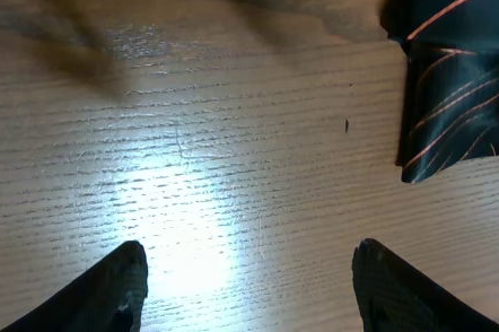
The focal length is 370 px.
What's the spacing between the jaw tips and the black fabric at pixel [495, 17]? Round it. Spell it out.

twelve centimetres

